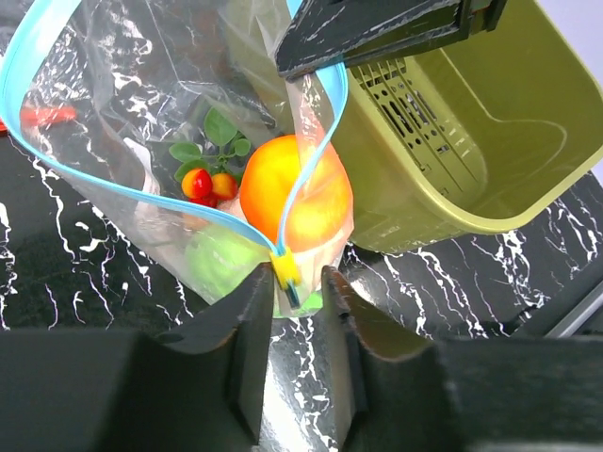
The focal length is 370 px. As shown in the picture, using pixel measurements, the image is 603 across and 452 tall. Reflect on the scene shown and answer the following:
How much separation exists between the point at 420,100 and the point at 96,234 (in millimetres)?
419

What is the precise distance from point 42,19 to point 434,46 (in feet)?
0.62

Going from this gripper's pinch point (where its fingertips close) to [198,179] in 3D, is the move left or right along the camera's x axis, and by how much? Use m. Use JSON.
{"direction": "left", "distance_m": 0.084}

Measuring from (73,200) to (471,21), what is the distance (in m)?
0.34

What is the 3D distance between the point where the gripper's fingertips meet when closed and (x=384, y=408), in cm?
10.2

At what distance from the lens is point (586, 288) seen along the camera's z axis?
52.3 centimetres

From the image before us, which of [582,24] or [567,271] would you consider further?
[582,24]

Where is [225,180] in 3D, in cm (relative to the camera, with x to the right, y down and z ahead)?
(-6.5, -4.2, 31.0)

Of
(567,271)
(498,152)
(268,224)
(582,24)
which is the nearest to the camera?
(268,224)

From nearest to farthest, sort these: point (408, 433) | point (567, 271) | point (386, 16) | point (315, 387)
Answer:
point (408, 433)
point (386, 16)
point (315, 387)
point (567, 271)

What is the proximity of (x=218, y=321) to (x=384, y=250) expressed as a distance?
325 millimetres

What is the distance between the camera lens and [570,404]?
0.03 m

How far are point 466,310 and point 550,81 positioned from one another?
10.68 inches

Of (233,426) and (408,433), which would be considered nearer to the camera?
(408,433)

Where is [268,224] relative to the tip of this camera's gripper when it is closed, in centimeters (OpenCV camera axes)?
(-2.0, -2.3, 9.1)

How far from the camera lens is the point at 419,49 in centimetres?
16.8

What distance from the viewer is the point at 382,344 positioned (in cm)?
7.8

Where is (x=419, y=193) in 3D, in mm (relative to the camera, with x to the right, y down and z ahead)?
(81, -25, 256)

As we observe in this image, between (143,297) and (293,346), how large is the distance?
148 millimetres

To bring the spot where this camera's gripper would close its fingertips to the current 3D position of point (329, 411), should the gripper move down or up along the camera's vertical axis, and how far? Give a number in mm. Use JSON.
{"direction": "down", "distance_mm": 20}

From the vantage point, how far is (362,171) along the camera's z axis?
30.7cm

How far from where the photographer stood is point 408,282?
0.42 metres

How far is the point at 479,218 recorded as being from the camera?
26.2 cm

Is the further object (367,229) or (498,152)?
(498,152)

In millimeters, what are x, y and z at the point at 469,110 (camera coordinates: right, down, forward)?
(217, -155, 476)

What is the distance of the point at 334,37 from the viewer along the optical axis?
0.16m

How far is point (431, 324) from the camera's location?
1.372ft
